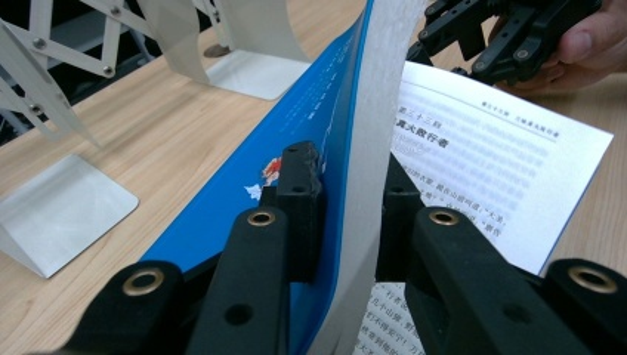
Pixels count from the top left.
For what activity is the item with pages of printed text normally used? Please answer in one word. Reading
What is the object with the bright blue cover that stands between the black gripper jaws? It is a paperback book.
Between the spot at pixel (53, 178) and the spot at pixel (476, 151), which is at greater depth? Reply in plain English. Of the two, the spot at pixel (53, 178) and the spot at pixel (476, 151), the farther is the spot at pixel (53, 178).
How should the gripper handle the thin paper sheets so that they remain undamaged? It should hold them gently and turn them slowly to avoid creasing or tearing the paper.
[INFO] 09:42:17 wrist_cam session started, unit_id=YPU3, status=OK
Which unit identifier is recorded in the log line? The identifier is YPU3.
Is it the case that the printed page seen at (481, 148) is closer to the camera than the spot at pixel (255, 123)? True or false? True
